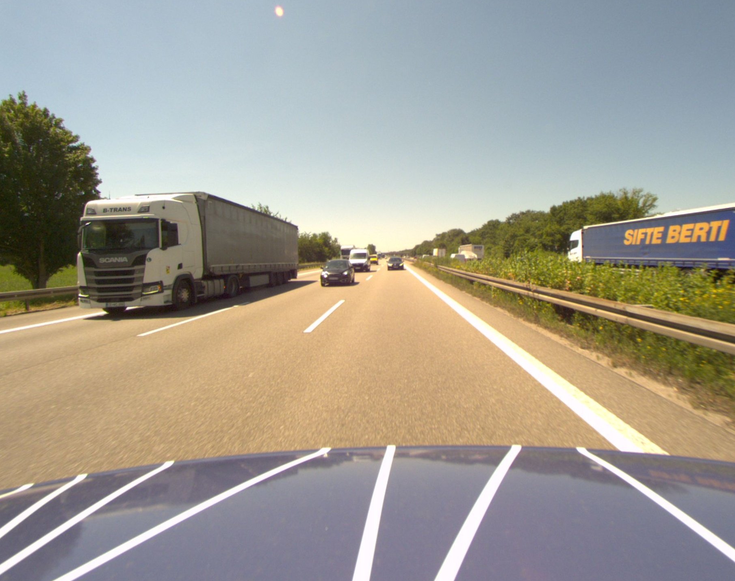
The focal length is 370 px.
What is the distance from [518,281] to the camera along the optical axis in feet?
32.6

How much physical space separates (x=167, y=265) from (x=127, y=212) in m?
1.88

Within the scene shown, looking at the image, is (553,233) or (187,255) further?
(553,233)

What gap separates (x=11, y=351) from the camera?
7957 millimetres

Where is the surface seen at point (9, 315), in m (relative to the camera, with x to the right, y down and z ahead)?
(-12.79, 0.84, 14.32)

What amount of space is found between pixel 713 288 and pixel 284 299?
536 inches

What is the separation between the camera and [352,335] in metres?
8.06

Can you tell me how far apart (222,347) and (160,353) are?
1.07m

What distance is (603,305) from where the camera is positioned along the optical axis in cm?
601

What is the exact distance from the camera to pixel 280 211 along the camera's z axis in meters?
53.8

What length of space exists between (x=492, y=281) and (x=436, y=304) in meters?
2.07

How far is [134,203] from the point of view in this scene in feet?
38.2

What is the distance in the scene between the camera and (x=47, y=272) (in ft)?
67.8

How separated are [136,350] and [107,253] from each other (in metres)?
5.31

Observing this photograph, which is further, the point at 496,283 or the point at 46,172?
the point at 46,172

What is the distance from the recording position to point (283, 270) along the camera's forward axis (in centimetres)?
2330

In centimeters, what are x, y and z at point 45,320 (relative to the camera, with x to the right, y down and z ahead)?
(-1009, 89, 1246)

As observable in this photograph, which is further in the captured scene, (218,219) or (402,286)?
(402,286)

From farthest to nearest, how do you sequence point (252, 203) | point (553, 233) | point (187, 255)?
point (553, 233) > point (252, 203) > point (187, 255)

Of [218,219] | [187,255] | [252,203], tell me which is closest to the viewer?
[187,255]

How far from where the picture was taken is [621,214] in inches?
2393

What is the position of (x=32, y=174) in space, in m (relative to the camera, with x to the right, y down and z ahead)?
(-15.51, -5.45, 17.92)

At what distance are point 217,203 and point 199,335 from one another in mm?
7696
